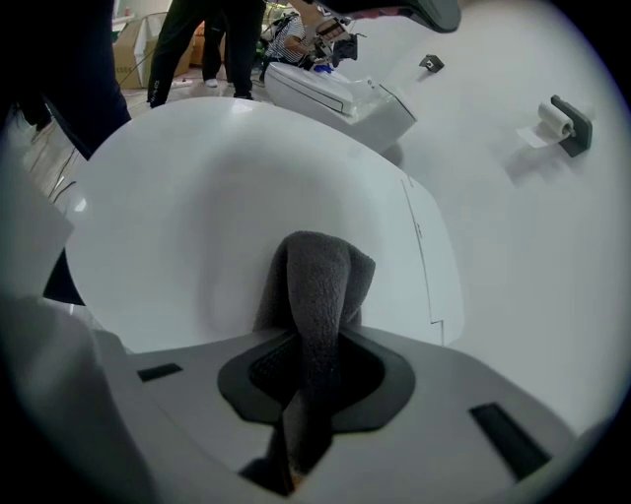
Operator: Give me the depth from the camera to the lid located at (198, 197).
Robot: about 4.2 in
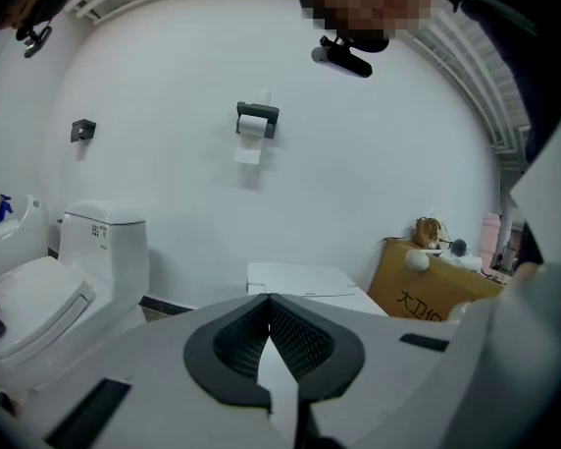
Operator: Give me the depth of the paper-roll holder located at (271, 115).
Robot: about 20.3 in
